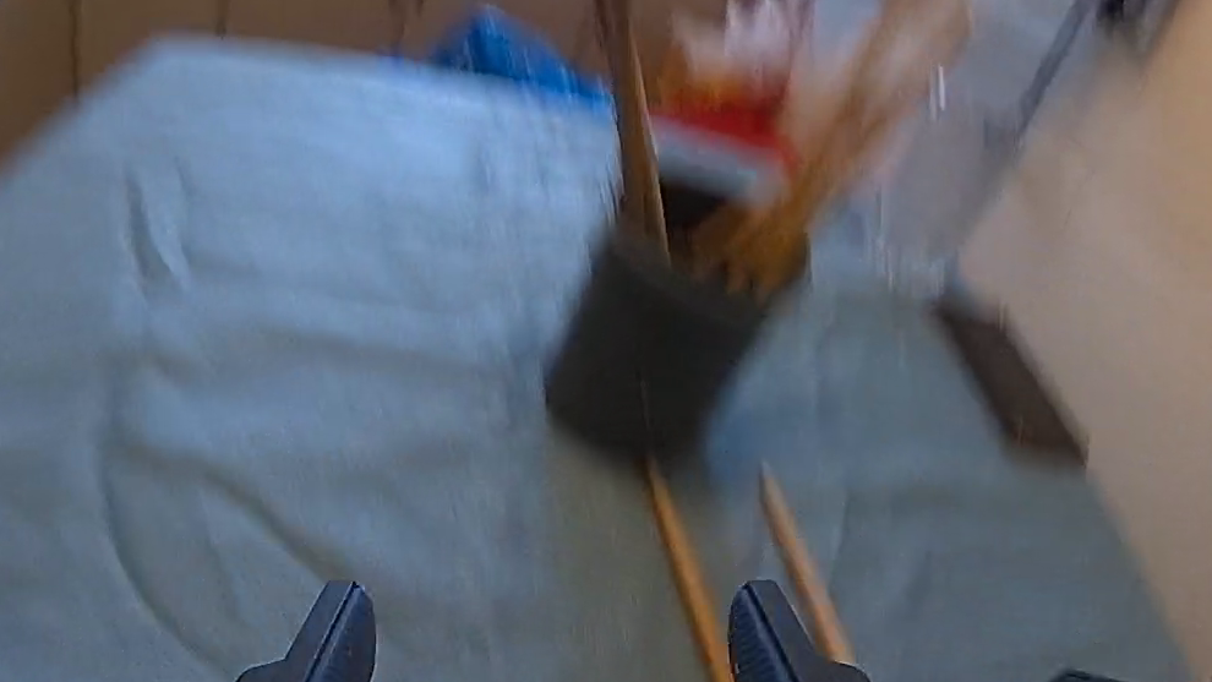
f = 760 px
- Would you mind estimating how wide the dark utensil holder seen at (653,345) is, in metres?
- 0.07 m
